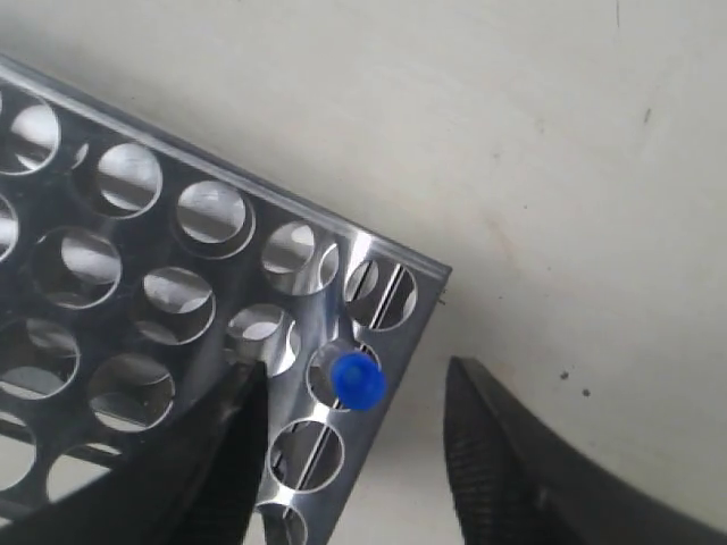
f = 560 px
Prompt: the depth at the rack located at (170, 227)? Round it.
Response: 15 centimeters

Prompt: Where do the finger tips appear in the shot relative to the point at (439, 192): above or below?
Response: Below

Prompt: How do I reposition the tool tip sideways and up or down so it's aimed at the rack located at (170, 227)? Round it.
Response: Left: 5 centimeters, up: 3 centimeters

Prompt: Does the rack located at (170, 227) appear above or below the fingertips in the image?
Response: Above

